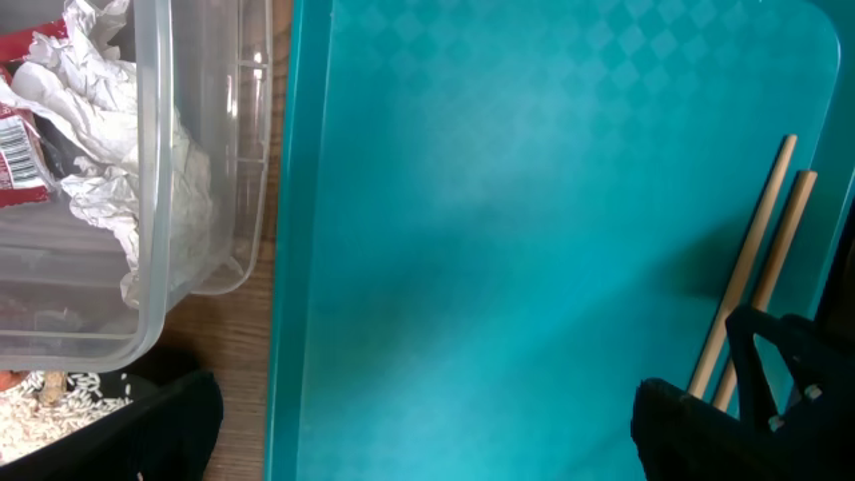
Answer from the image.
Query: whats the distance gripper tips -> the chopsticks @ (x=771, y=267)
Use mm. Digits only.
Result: 252
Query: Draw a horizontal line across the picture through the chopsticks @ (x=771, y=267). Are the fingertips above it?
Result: no
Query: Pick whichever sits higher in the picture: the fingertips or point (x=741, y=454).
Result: the fingertips
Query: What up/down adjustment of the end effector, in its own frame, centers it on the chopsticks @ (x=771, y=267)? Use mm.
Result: down 51
